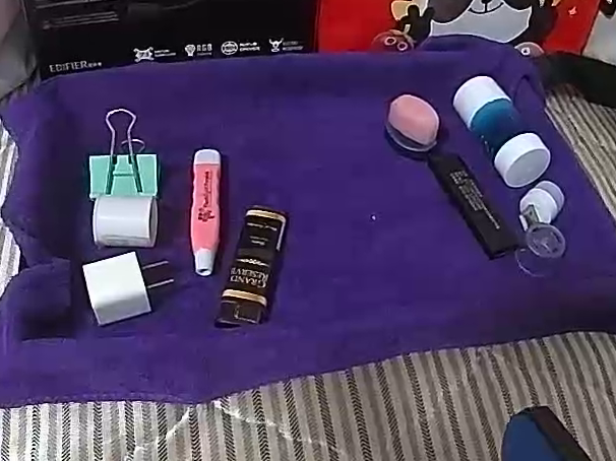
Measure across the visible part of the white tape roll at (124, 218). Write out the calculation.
Actual size: about 3.5 cm
Edges: (93, 221), (157, 221)
Size in pixels = 157 - 93 = 64 px
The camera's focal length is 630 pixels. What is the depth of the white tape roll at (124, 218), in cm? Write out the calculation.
Depth = focal length * actual size / size in pixels = 630 * 3.5 / 64 = 34.5 cm
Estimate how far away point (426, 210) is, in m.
0.37
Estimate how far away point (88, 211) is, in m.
0.36
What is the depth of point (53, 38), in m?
0.42
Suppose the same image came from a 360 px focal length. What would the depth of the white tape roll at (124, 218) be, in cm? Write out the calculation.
Depth = focal length * actual size / size in pixels = 360 * 3.5 / 64 = 19.7 cm
